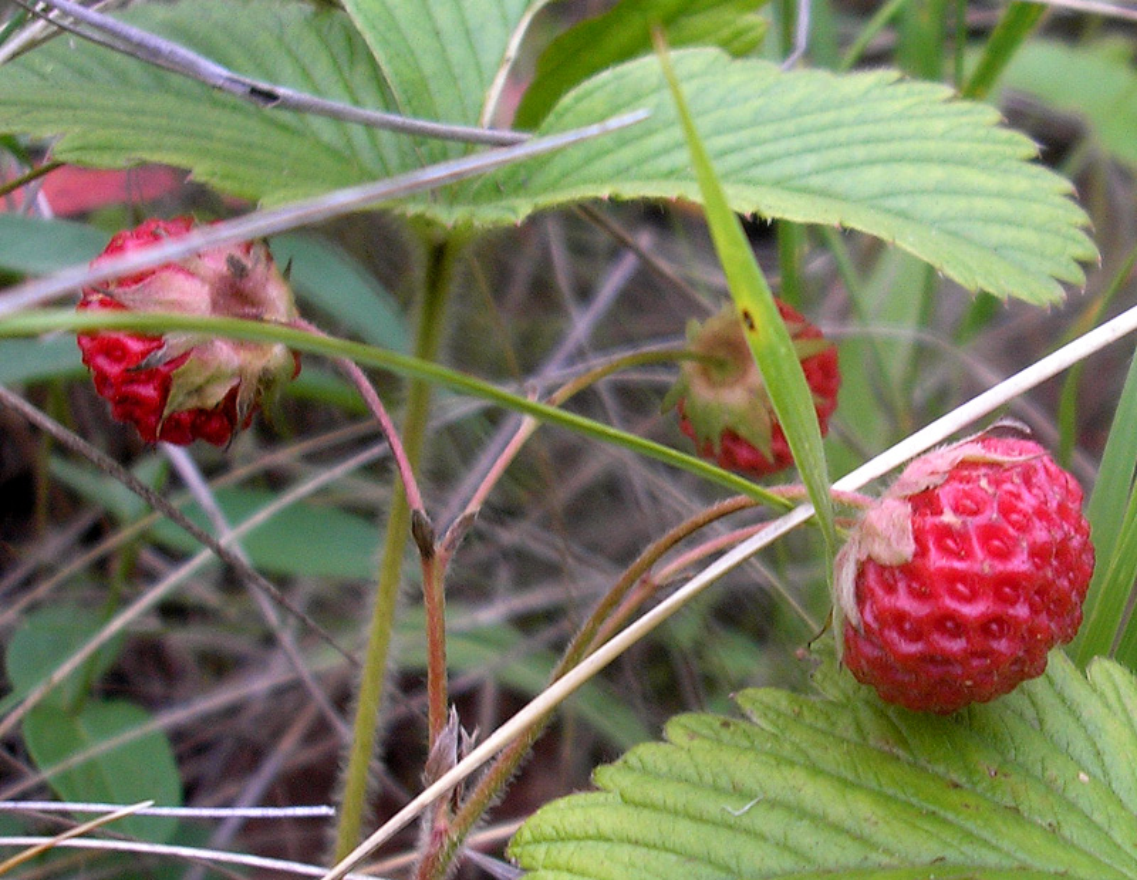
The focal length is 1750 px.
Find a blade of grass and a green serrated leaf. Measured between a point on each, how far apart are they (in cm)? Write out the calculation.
Blade of grass: pixel (762, 326), depth ~ 7.3 cm
Green serrated leaf: pixel (820, 164), depth ~ 9.2 cm
Difference in the image plane ~ 1.1 cm
Depth difference = 9.2 - 7.3 = 1.9 cm
Distance = sqrt(difference in the image plane**2 + depth difference**2) = sqrt(1.1**2 + 1.9**2) = 2.2 cm
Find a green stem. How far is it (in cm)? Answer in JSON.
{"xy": [391, 557], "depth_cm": 9.4}
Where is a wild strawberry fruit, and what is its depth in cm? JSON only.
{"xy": [965, 575], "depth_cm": 7.6}
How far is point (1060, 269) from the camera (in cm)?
8.8
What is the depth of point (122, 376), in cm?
8.3
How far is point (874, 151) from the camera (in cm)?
9.2
